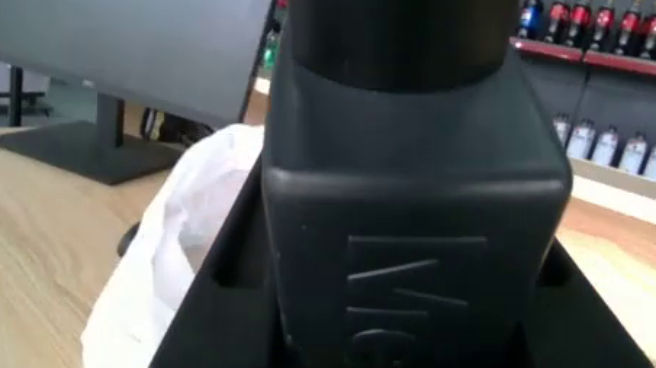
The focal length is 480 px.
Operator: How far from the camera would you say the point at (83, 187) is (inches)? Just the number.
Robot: 24
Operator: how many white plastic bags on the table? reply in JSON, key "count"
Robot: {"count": 1}
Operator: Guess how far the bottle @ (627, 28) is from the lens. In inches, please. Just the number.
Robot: 64
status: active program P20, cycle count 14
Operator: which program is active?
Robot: The active program is P20.
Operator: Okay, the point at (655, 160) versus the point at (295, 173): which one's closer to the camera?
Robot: point at (295, 173)
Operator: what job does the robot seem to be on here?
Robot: Possibly bagging drinks from the shelves, since there's an open plastic bag by the gripper, but no item is visibly being handled.
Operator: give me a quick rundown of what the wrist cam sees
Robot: A big black piece of the gripper or its mount fills the middle of the view, with raised lettering on it. Behind it is a light wood table with a white plastic bag and a monitor on a black stand. Shelves of bottled drinks are at the upper right.
